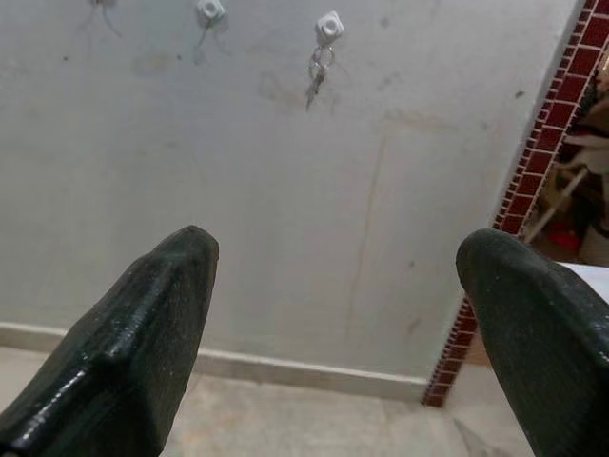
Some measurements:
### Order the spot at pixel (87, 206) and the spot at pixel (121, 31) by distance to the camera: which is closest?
The spot at pixel (121, 31)

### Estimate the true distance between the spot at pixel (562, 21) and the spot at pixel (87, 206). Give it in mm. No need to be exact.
1109 millimetres

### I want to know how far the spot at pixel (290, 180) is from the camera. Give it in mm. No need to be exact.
900 millimetres

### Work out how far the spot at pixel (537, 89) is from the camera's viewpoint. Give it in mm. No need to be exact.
807 millimetres

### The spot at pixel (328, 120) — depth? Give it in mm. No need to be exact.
847 millimetres

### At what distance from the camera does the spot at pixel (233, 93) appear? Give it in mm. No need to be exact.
830 millimetres

